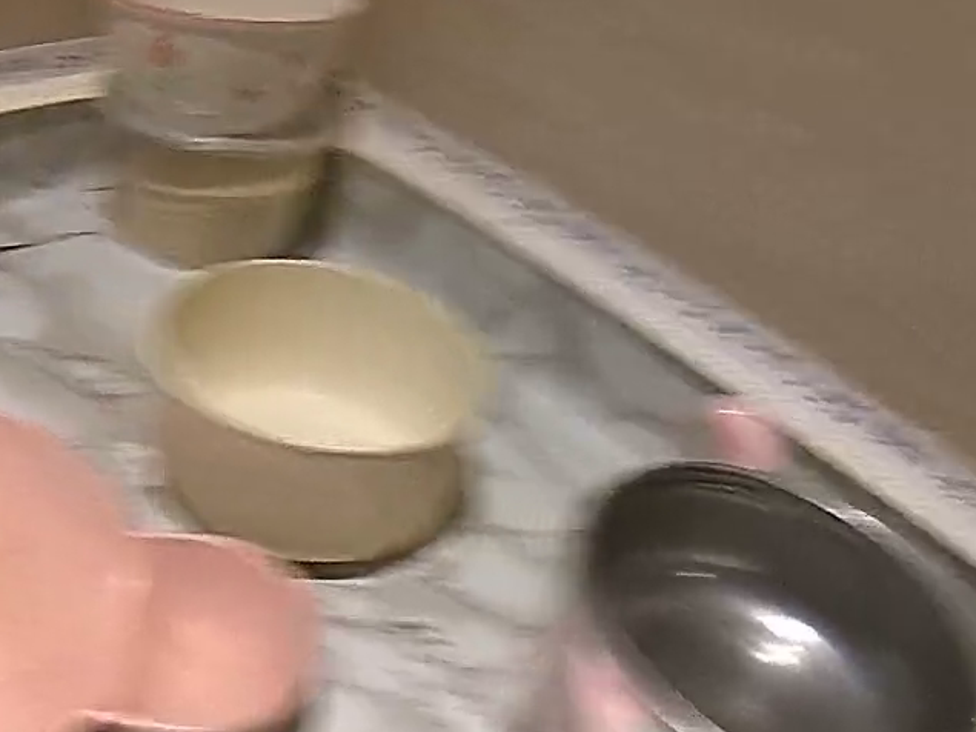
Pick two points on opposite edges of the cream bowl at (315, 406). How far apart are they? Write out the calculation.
Real size ≈ 10.5 cm
Edges: (151, 378), (475, 448)
Size in pixels = √((475 - 151)² + (448 - 378)²) = 331 px
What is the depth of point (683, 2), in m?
0.406
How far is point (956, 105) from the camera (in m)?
0.342
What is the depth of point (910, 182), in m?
0.367
